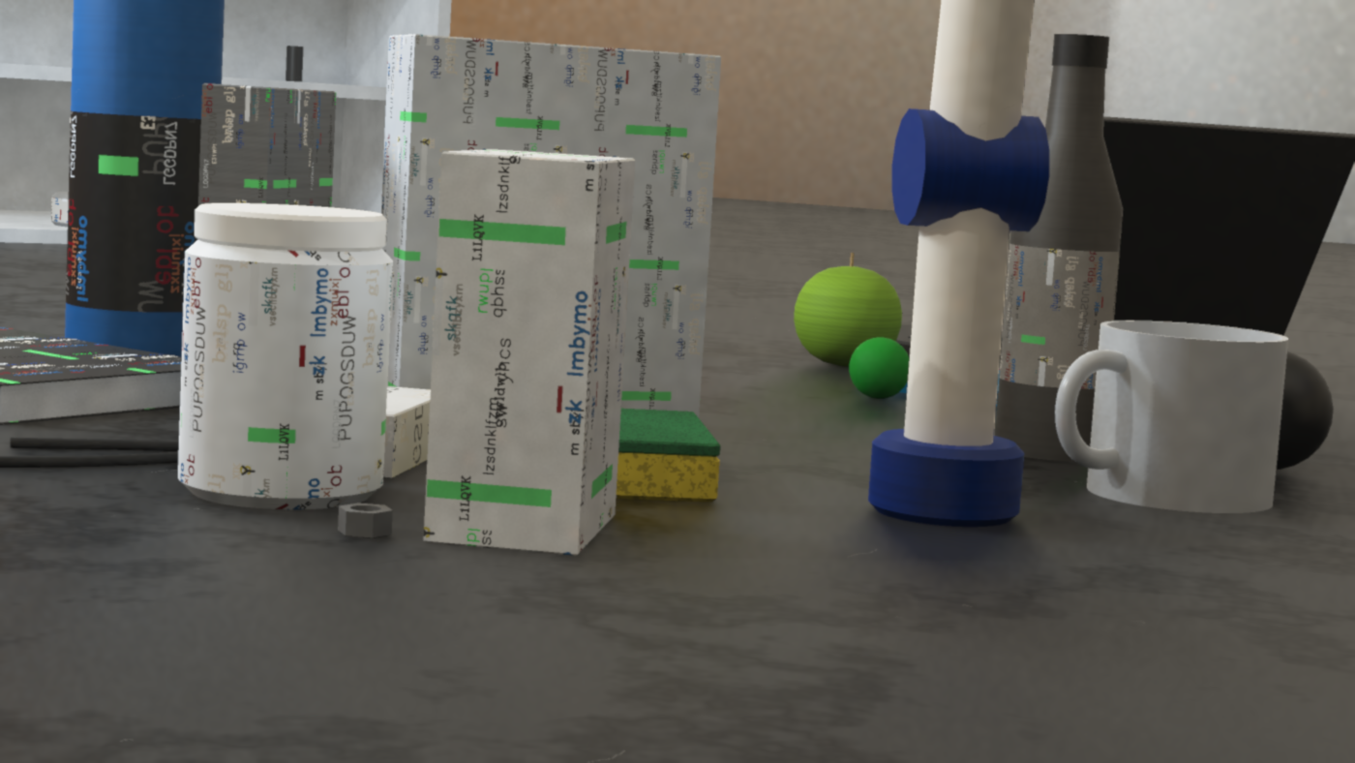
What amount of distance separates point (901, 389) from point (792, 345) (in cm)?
31.6

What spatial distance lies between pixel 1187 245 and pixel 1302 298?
1.035 meters

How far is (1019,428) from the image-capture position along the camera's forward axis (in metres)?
1.195

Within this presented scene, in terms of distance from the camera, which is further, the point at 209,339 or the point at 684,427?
the point at 684,427

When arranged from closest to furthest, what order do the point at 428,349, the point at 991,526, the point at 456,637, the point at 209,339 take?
the point at 456,637 → the point at 209,339 → the point at 991,526 → the point at 428,349

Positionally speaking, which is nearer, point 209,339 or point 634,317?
point 209,339

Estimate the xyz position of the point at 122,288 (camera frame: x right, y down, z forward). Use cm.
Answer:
(-32.7, -5.5, 128.1)

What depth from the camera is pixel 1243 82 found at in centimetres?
432.6

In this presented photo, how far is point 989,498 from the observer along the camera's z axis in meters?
0.970

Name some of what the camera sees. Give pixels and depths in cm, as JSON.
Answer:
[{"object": "mug", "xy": [1179, 415], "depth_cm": 104.5}, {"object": "box", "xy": [527, 349], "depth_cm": 85.1}]

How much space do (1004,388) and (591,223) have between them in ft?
1.400

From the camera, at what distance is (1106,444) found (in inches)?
42.26

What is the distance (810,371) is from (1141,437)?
0.504 meters

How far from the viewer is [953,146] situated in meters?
0.955

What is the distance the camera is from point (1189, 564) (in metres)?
0.917

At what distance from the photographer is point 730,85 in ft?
15.242

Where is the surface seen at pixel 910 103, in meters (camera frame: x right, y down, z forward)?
(0.486, -0.580, 4.532)

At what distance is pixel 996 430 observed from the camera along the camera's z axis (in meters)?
1.215
